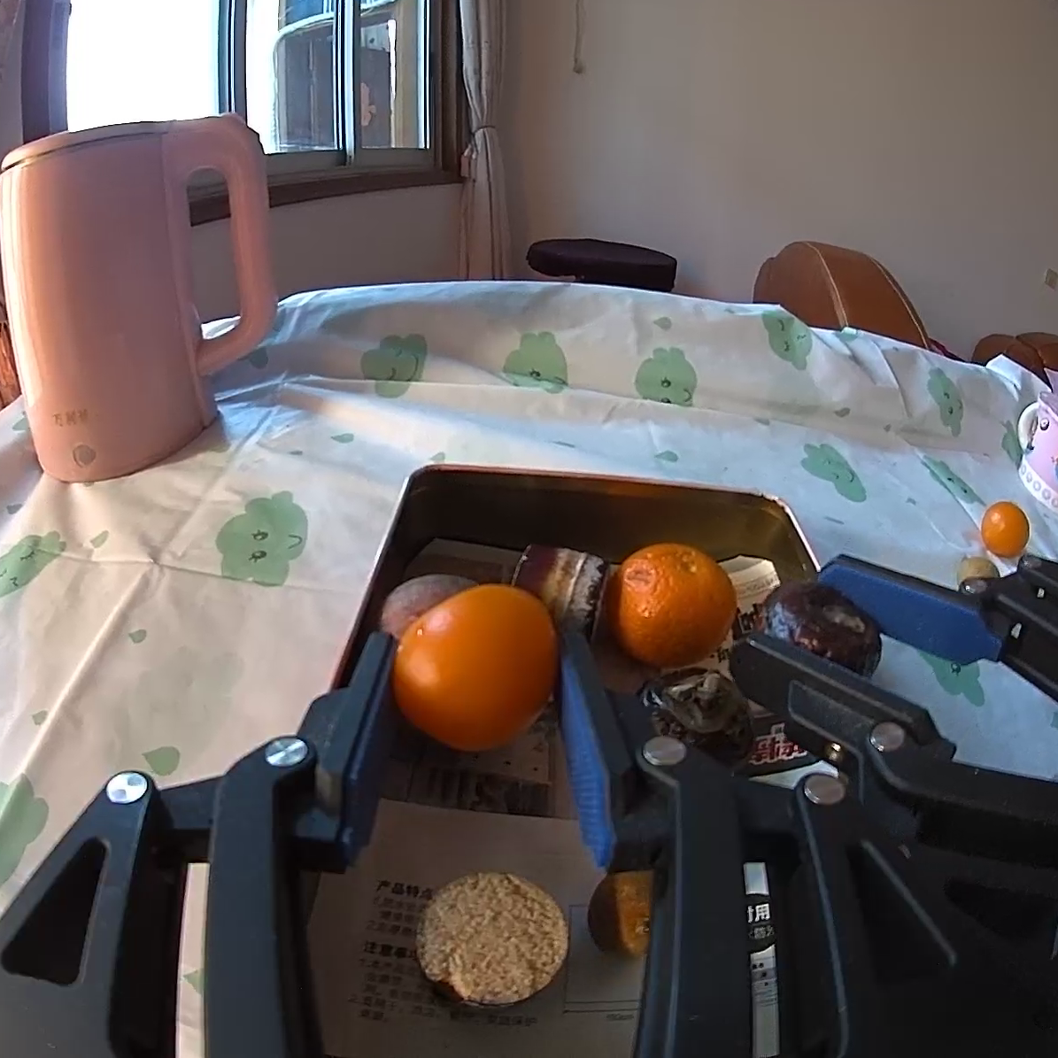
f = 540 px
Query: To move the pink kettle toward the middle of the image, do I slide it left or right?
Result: Right
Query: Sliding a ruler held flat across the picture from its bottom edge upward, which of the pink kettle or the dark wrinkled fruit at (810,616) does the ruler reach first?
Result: The dark wrinkled fruit
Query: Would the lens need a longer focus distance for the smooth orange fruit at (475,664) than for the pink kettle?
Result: No
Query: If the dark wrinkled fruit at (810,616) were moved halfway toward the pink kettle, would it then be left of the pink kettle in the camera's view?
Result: No
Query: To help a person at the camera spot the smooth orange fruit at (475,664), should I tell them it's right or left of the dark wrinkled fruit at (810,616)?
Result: Left
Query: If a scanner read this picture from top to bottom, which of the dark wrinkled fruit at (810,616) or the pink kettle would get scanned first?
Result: The pink kettle
